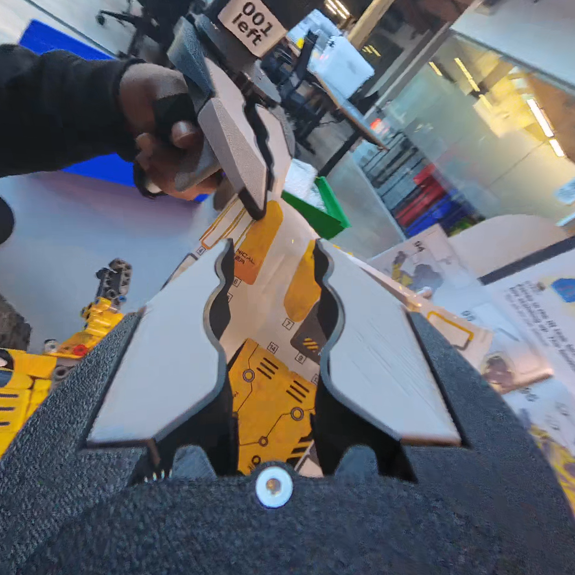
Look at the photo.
Prompt: What's the depth to the surface at (36,112)? Roughly is fine. Answer in a sentence.
Response: I'd estimate 24 cm.

Prompt: Estimate how far from the lens the surface at (243,470) is. Roughly is fine. Tell me briefly.
Response: Depth: 15 cm.

Prompt: Which sits further from the lens, the surface at (462,440) or the surface at (235,154)? Answer in a sentence.
Response: The surface at (235,154) sits farther back.

Prompt: At what distance from the camera does the surface at (33,215) appear? Roughly is fine. Tell me briefly.
Response: 37 cm.

Prompt: Tell me the distance from the camera to the surface at (316,465). Roughly is fine. Tell me briefly.
Response: Depth: 27 cm.

Prompt: Distance of the surface at (396,388) from the lens? Roughly is fine. Answer in a sentence.
Response: The camera is 7 cm from the surface at (396,388).

